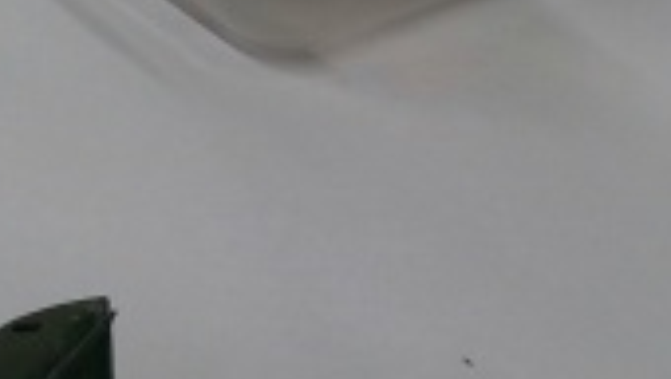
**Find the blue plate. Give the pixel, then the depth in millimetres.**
I don't see the blue plate anywhere in the frame.

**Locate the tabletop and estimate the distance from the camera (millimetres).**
column 459, row 302, 188 mm

